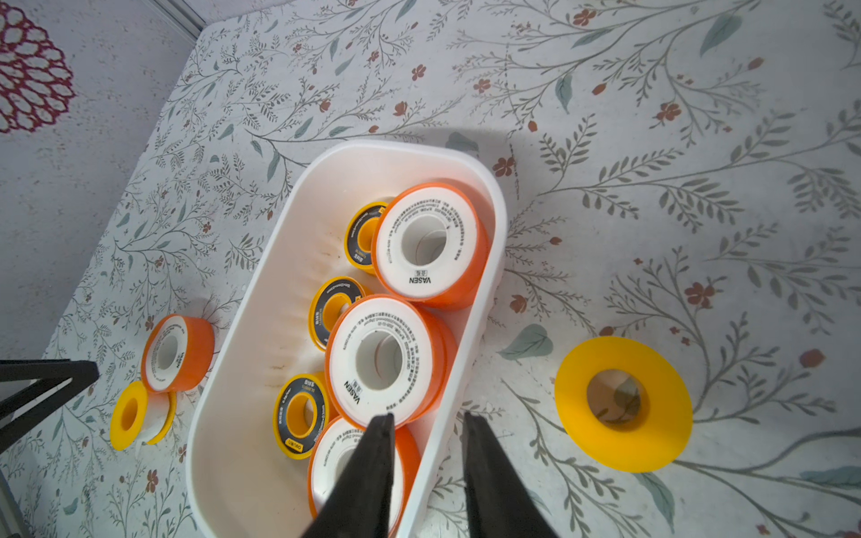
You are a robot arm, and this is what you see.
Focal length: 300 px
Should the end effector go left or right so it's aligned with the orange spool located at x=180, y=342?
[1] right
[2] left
[2] left
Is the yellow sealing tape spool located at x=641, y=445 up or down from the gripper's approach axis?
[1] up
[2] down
[2] down
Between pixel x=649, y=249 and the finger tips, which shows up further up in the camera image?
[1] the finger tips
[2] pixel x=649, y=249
[2] pixel x=649, y=249
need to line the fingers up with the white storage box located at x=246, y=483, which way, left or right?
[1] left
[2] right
[1] left
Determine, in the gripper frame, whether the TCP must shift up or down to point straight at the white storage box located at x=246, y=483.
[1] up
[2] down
[2] down
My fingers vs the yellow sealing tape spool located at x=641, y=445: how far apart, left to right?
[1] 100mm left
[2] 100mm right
[2] 100mm right
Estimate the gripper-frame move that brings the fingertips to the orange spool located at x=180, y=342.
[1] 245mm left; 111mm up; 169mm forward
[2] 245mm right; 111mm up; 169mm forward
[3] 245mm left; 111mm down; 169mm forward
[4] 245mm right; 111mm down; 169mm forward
[3] 245mm left; 111mm down; 169mm forward
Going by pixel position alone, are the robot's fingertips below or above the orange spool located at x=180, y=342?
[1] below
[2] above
[1] below
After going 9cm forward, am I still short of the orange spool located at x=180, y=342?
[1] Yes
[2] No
[1] Yes
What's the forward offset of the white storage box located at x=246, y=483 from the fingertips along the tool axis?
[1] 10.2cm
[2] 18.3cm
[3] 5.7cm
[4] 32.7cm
[3] 5.7cm
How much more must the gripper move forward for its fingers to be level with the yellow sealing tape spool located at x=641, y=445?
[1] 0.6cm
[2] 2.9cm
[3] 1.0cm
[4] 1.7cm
[2] 2.9cm
